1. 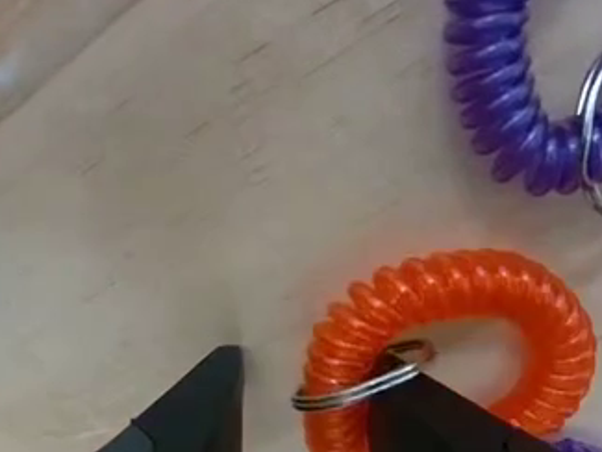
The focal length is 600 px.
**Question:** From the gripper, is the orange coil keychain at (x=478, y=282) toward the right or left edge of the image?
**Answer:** right

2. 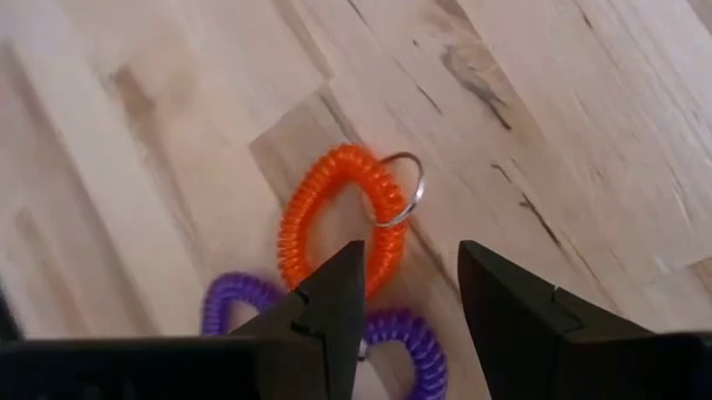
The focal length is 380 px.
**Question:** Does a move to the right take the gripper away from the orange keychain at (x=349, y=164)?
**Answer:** yes

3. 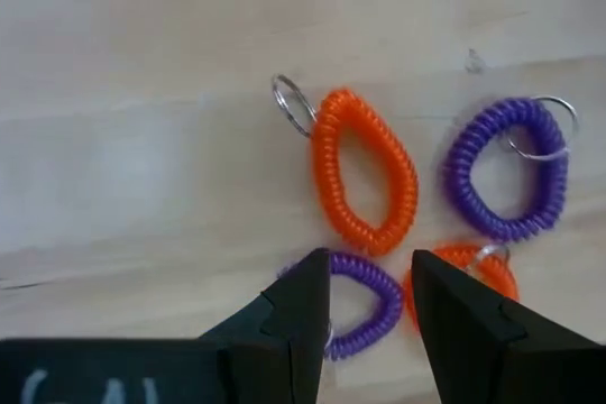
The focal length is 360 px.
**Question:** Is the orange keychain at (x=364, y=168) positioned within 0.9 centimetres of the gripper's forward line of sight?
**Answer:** no

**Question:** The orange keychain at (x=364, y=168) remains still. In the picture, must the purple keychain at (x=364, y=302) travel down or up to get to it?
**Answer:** up

